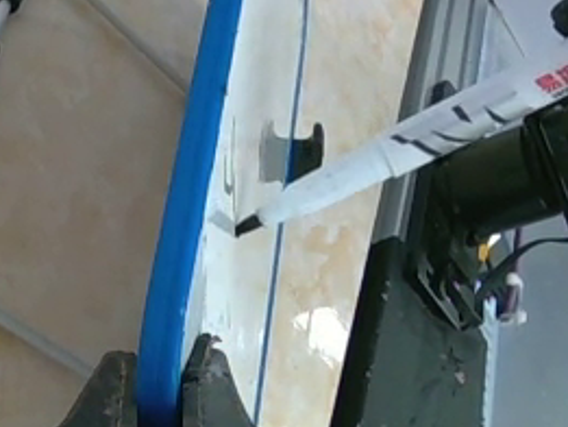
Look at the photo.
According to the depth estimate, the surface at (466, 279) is 56.5 centimetres from the camera.
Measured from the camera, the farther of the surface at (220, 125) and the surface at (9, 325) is the surface at (9, 325).
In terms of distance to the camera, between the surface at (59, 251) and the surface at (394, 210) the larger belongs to the surface at (394, 210).
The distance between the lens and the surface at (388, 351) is 46.6 centimetres.
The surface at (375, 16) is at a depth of 60.1 centimetres.
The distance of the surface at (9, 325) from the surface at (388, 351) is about 25.0 centimetres.
